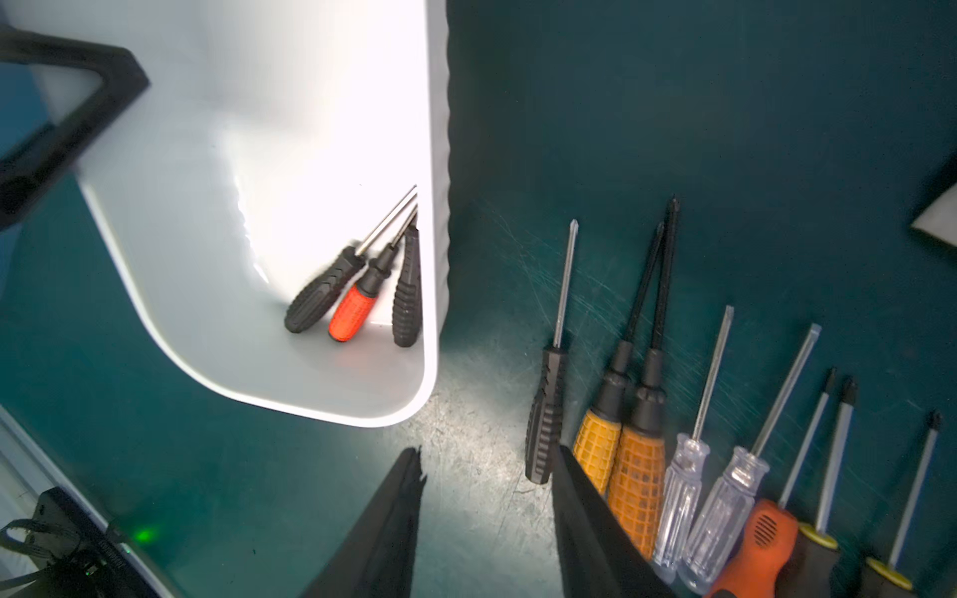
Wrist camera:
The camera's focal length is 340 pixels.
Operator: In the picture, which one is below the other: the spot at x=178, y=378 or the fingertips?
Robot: In the picture, the fingertips are below the spot at x=178, y=378.
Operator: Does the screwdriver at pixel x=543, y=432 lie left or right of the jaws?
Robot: Confirmed: right.
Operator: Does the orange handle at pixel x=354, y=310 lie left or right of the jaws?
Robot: Confirmed: left.
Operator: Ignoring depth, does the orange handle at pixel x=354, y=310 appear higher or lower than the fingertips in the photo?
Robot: The orange handle at pixel x=354, y=310 is higher in the photo.
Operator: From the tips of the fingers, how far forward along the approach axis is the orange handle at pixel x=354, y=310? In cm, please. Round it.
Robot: I'd say 12 cm.
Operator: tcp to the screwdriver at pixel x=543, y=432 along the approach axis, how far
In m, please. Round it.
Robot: 0.07 m in the pointing direction.
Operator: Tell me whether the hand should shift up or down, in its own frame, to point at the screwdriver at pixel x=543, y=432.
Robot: Shift down.
